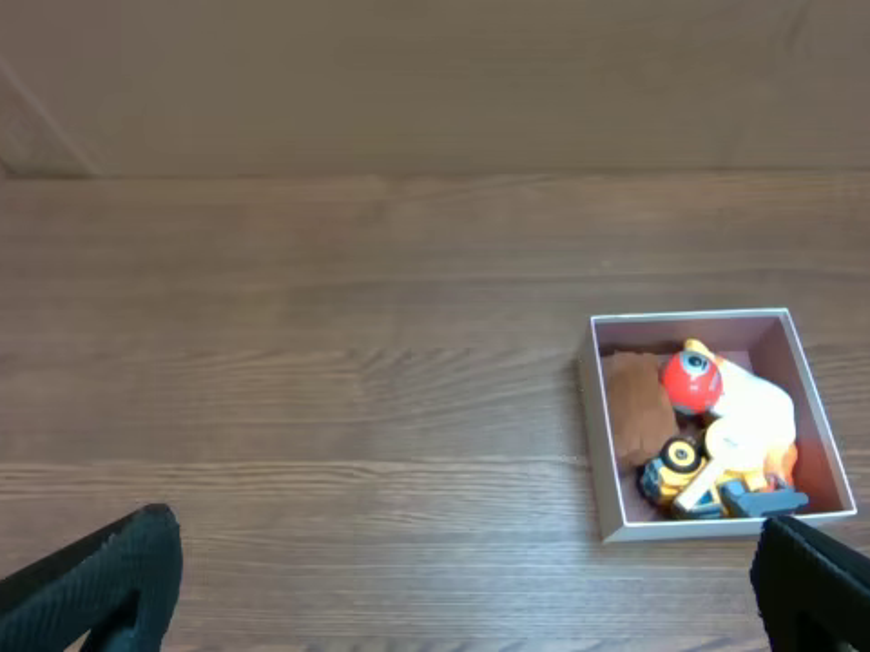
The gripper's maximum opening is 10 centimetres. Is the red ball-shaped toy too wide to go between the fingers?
No

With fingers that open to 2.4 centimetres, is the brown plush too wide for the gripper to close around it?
Yes

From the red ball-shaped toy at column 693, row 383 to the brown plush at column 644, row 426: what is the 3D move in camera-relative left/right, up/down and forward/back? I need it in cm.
Left: 4.8 centimetres / down: 3.8 centimetres / back: 1.1 centimetres

